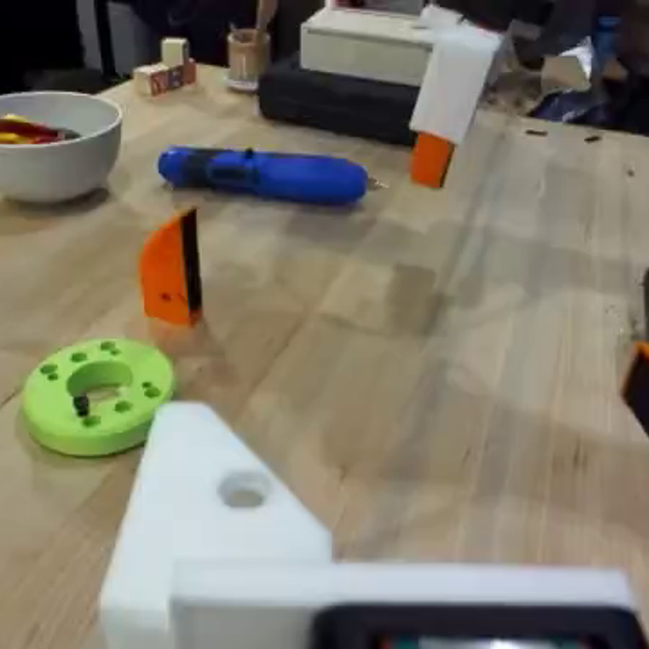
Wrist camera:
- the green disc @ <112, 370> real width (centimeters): 8.2
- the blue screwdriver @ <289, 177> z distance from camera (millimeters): 628
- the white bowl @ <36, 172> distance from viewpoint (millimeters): 564
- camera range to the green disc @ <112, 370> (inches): 16.1
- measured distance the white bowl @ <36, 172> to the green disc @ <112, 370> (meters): 0.251
